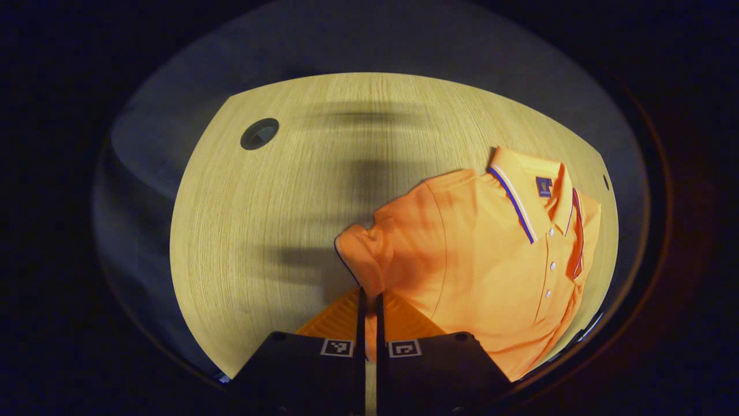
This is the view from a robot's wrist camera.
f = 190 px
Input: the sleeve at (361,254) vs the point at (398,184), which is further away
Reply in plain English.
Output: Of the sleeve at (361,254) and the point at (398,184), the more distant from the viewpoint is the point at (398,184).
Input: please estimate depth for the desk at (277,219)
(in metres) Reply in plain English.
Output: Measured from the camera, the desk at (277,219) is 0.152 m away.
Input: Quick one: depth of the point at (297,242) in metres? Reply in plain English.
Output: The camera sees the point at (297,242) at a depth of 0.148 m.
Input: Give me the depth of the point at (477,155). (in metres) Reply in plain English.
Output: Seen from the camera, the point at (477,155) lies at a depth of 0.172 m.
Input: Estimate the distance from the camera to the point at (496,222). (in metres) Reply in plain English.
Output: Along the camera's viewing axis, the point at (496,222) is 0.148 m out.
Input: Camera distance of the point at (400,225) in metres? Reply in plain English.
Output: By my estimate, the point at (400,225) is 0.152 m from the camera.
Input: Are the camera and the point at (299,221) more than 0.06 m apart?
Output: Yes.
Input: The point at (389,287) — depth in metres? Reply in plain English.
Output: The estimated depth of the point at (389,287) from the camera is 0.137 m.
